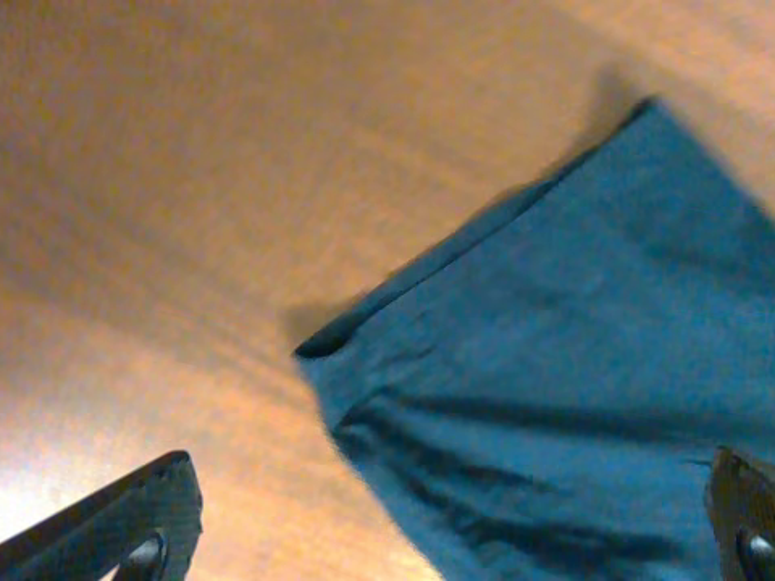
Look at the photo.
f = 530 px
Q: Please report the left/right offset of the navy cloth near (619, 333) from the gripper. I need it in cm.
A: 9.7 centimetres to the right.
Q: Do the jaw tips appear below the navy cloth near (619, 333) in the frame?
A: Yes.
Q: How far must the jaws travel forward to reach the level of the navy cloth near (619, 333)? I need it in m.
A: Approximately 0.200 metres.
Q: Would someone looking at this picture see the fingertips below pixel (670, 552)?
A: No.
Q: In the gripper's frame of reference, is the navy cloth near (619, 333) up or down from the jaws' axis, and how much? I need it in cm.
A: 8.8 centimetres down.
